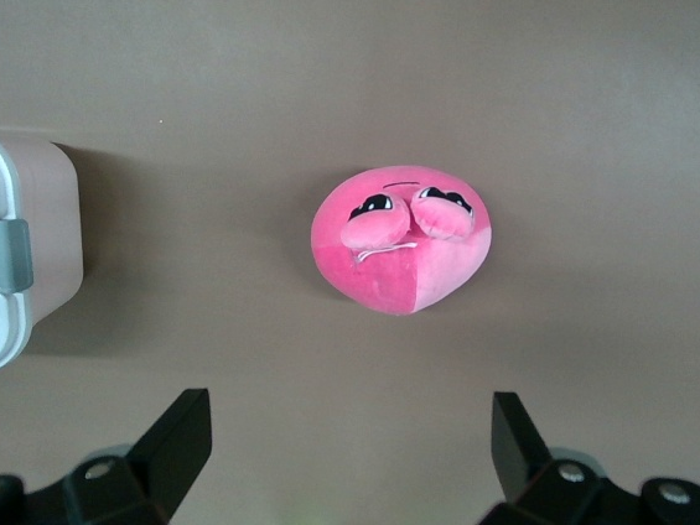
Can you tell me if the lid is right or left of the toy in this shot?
left

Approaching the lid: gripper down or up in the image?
up

